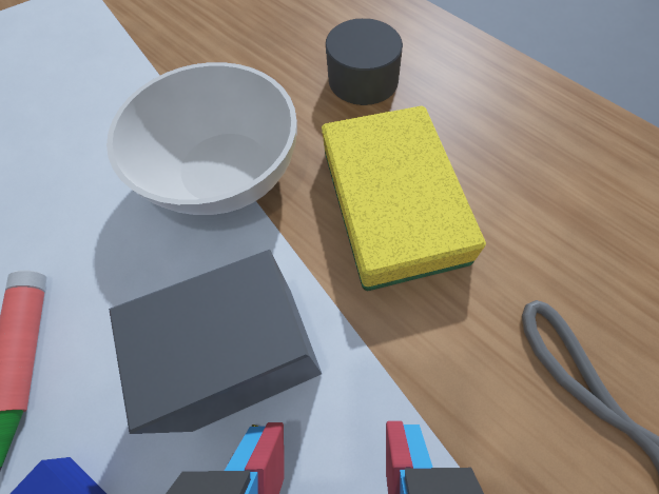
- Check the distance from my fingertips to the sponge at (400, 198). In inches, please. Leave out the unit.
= 5.0
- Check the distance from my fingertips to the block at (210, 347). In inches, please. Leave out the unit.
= 2.5
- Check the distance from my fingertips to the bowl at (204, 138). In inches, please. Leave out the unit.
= 8.2
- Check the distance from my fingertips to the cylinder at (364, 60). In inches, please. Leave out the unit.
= 9.0
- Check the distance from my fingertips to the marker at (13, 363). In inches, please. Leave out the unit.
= 6.3
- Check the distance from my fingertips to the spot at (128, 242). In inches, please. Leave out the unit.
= 6.7
